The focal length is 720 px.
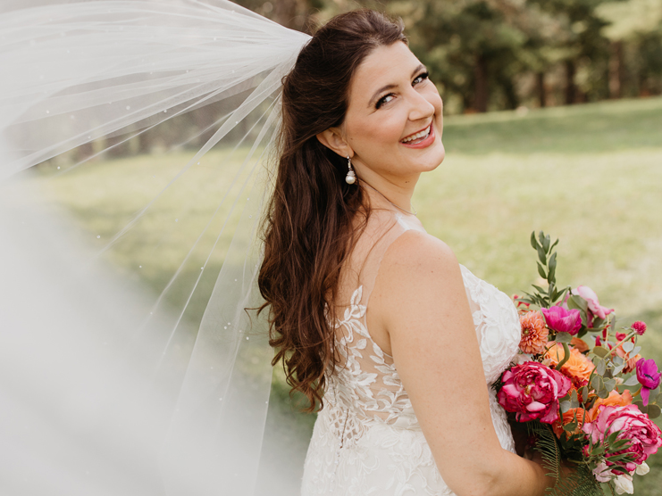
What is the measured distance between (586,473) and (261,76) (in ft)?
5.01

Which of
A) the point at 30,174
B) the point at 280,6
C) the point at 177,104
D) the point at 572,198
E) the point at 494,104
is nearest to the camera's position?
the point at 30,174

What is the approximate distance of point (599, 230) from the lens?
30.0ft

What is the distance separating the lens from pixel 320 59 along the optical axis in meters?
2.11

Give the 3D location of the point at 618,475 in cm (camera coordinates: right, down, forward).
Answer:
(79, 63, 207)

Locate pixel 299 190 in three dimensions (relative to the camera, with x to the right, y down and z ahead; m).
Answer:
(-0.10, -0.18, 2.21)

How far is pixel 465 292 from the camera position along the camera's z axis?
1833mm

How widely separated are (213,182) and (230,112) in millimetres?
228

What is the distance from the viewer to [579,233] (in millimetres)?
9065

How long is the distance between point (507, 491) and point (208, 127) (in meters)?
1.34

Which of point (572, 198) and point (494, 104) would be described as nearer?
point (572, 198)

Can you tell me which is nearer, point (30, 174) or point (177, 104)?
point (30, 174)

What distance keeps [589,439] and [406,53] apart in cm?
119

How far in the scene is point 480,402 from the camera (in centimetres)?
177

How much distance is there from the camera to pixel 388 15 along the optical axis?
7.68 feet

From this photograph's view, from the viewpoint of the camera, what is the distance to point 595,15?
32557 mm

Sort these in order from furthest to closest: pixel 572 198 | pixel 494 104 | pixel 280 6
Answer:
1. pixel 494 104
2. pixel 280 6
3. pixel 572 198

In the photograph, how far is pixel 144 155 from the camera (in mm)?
2146

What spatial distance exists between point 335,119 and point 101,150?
680 millimetres

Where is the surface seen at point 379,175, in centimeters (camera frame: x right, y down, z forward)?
(14, -22, 215)

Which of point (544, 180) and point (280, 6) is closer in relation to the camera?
point (544, 180)

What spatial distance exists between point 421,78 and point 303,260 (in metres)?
0.66

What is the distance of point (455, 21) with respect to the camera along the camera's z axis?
22.5 meters
